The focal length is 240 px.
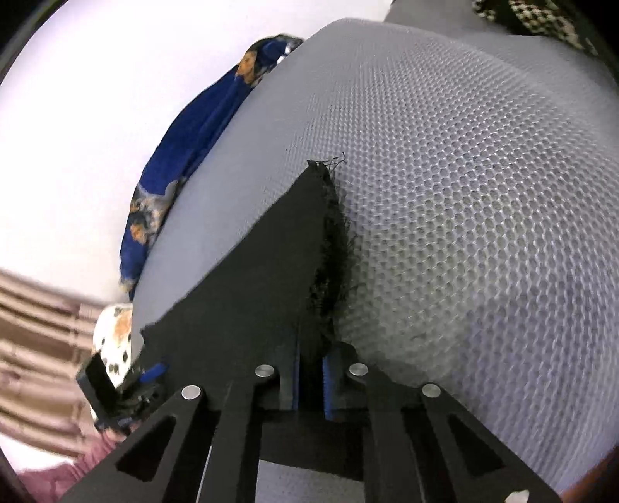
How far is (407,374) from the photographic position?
9.0 cm

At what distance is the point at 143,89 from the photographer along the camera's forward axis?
34.3cm

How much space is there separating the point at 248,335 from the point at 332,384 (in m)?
0.108

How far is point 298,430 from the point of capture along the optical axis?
0.113m

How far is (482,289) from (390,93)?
0.503 feet

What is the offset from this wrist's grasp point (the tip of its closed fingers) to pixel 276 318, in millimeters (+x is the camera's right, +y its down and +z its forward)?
(-22, 0, 24)

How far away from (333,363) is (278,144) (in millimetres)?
221

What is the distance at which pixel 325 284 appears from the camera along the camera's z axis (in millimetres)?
131

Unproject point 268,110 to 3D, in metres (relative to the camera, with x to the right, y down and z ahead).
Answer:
(-0.056, -0.217, 0.285)

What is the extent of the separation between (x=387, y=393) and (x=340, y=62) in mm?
305

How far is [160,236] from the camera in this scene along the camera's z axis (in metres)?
0.587

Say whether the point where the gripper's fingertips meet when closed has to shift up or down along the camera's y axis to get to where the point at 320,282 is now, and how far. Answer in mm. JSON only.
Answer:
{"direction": "up", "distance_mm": 26}

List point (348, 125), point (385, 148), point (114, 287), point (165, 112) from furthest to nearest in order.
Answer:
point (114, 287) → point (165, 112) → point (348, 125) → point (385, 148)

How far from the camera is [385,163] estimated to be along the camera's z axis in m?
0.130

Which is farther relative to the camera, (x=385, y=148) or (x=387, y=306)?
(x=385, y=148)

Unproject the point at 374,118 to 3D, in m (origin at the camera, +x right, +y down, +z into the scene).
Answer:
(0.048, -0.106, 0.146)

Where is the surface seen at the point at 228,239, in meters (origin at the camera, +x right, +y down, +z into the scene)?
(-0.086, -0.026, 0.250)

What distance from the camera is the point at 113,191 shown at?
0.547m

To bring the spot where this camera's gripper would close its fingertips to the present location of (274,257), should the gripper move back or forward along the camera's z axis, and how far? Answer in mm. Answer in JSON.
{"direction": "forward", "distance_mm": 43}

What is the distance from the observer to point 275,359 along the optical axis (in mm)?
92

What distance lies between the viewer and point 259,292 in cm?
17.4

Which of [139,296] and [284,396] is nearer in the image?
[284,396]

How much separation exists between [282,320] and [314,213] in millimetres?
72

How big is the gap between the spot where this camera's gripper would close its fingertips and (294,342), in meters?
0.029

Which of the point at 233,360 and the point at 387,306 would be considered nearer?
the point at 387,306

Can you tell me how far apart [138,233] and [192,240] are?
0.422 metres

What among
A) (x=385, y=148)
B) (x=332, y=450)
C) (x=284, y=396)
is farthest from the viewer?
(x=385, y=148)
